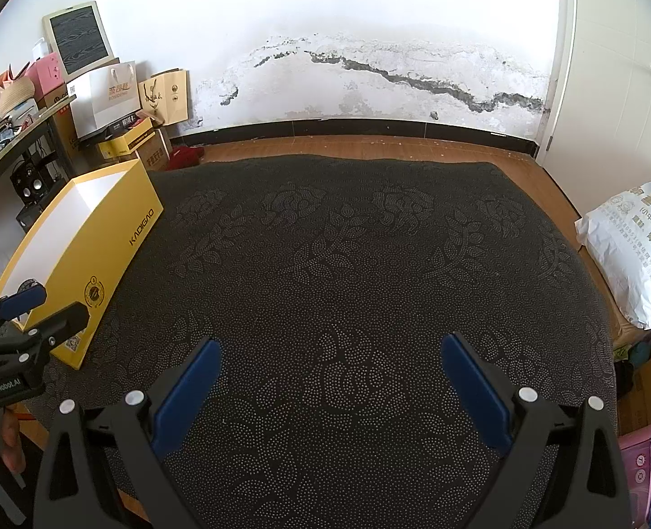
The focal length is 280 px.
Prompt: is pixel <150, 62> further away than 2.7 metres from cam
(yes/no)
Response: No.

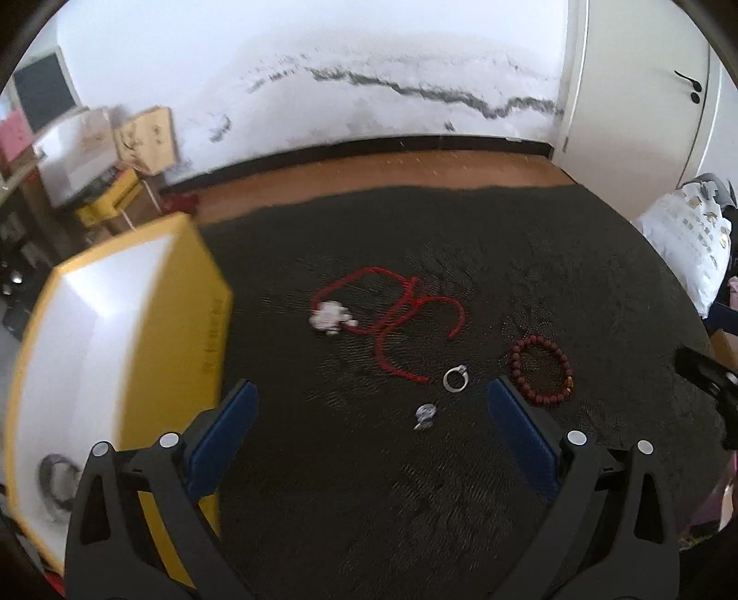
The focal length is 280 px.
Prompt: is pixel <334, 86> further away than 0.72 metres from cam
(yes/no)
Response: Yes.

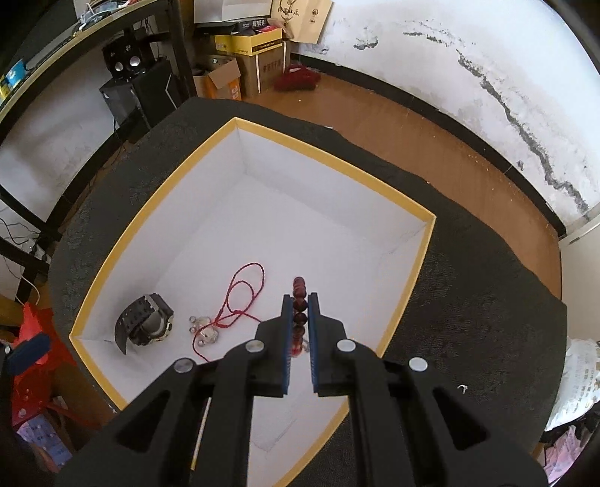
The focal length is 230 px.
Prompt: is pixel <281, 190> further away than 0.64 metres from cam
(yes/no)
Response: No.

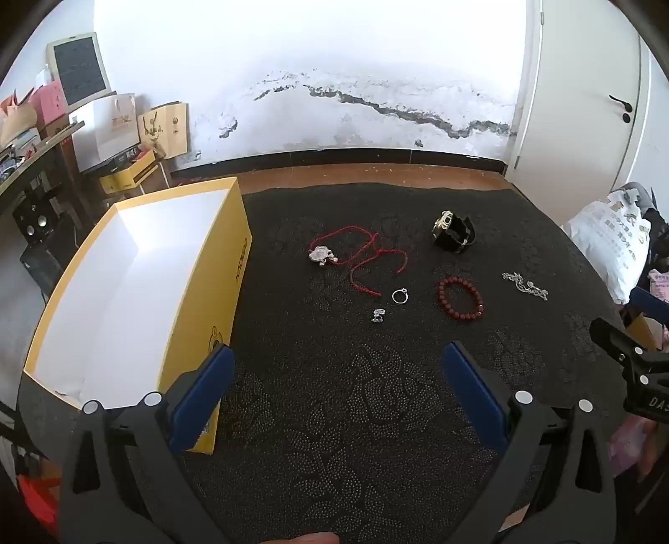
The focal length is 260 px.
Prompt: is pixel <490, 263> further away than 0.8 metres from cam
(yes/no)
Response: No.

